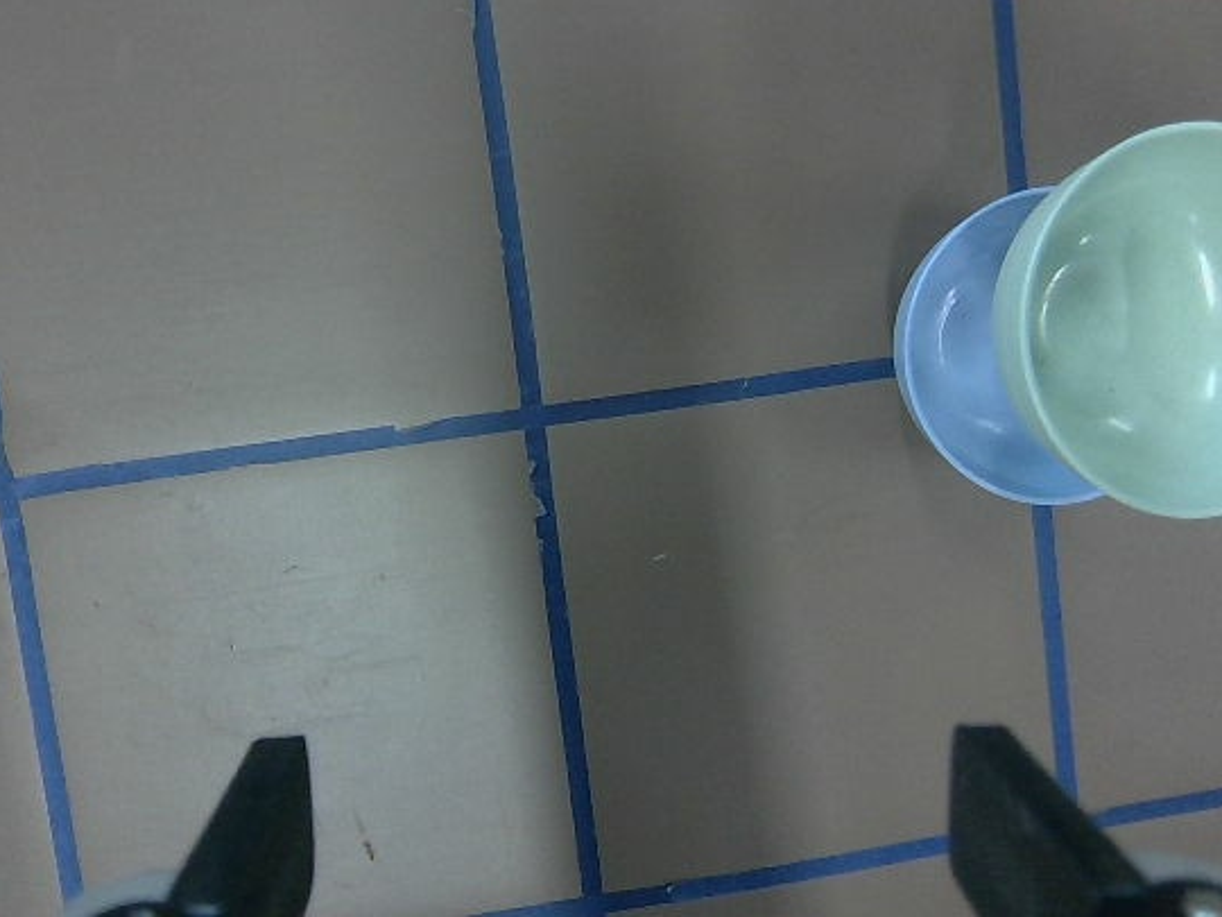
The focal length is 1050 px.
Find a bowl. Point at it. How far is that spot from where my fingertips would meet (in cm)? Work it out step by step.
Where the fingertips would meet: at (623, 753), depth ≈ 16.0 cm
Bowl: at (1128, 295), depth ≈ 46.8 cm
Ahead = object depth - fingertip depth = 46.8 - 16.0 = 30.8 cm
Right of the fingertips ≈ 24.9 cm
Down from the fingertips ≈ -9.3 cm
Straight-line distance = √(ahead² + right² + down²) = √(30.8² + 24.9² + (-9.3)²) = 40.7 cm
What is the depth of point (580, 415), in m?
0.488
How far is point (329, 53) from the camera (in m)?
0.469
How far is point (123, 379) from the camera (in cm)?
47.3
